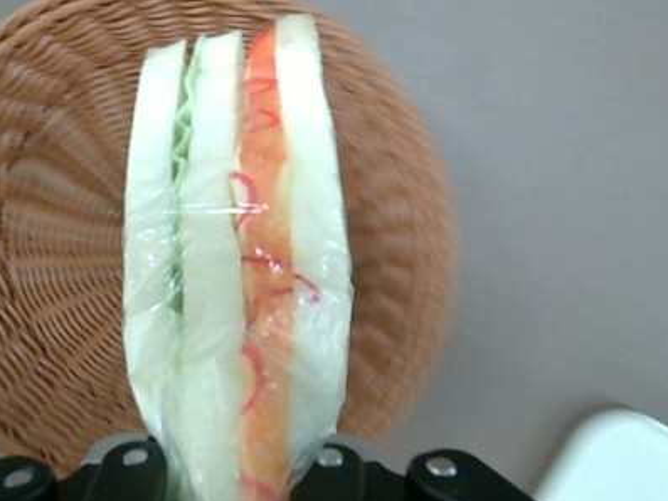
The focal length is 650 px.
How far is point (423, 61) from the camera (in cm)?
37.4
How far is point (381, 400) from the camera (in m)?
0.343
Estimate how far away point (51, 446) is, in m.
0.363
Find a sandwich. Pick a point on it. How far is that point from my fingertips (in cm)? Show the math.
Where the fingertips would meet: at (238, 404), depth ≈ 16.3 cm
Sandwich: at (233, 290), depth ≈ 12.1 cm
Ahead = object depth − fingertip depth = 12.1 − 16.3 = -4.2 cm
Right of the fingertips ≈ 0.2 cm
Down from the fingertips ≈ -3.5 cm
Distance = √(ahead² + right² + down²) = √((-4.2)² + 0.2² + (-3.5)²) = 5.5 cm
